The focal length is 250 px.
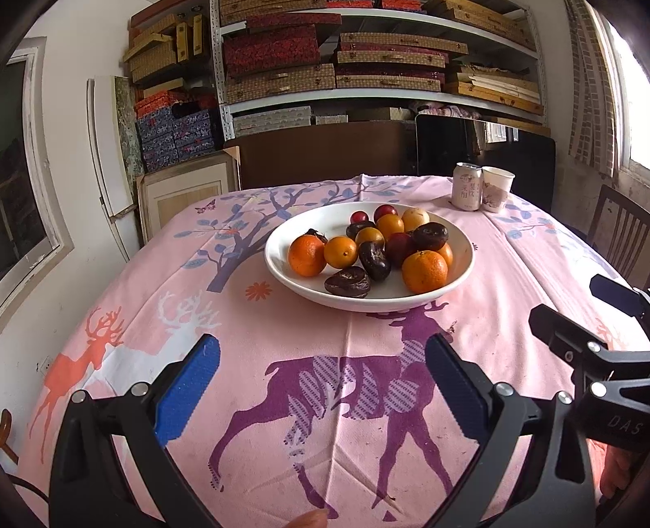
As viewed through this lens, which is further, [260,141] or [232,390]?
[260,141]

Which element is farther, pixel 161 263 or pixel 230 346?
pixel 161 263

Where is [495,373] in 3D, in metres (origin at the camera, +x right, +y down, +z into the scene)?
(0.145, 0.092, 0.162)

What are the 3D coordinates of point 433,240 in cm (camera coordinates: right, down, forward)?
(11.2, -2.5, 24.4)

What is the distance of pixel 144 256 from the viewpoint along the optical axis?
1.242 ft

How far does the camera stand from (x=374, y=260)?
0.819 ft

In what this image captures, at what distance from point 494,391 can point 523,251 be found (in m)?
0.350

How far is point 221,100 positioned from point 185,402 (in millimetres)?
1341

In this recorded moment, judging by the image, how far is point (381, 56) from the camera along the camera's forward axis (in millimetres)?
864

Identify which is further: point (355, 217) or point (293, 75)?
point (293, 75)

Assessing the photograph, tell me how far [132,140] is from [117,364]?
151.3 centimetres

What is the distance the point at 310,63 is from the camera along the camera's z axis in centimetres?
87.5

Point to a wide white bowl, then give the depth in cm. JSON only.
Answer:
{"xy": [463, 243], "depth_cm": 28.3}

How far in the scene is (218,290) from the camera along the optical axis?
0.951 ft

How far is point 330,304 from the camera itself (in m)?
0.217

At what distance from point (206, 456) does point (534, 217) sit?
62.5 centimetres

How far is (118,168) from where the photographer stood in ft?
3.209

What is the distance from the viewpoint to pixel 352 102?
1.130 m
